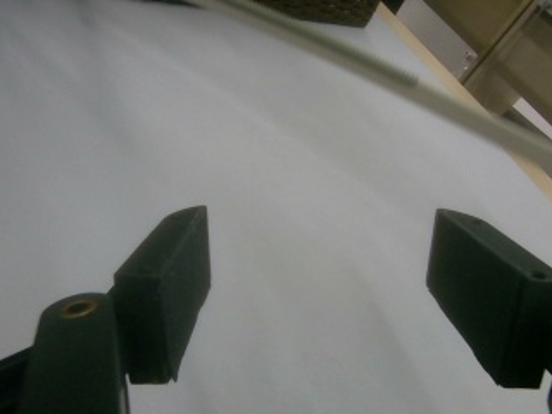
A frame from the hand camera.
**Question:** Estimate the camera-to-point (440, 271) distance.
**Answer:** 9.4 cm

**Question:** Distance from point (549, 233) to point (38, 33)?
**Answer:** 47.6 cm

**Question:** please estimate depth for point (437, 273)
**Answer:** 9.6 cm

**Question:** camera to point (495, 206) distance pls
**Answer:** 35.1 cm

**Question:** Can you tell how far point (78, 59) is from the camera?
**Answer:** 28.0 cm

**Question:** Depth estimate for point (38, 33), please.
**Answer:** 28.3 cm

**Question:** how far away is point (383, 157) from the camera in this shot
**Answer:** 33.5 cm

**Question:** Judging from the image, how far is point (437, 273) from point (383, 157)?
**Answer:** 25.3 cm

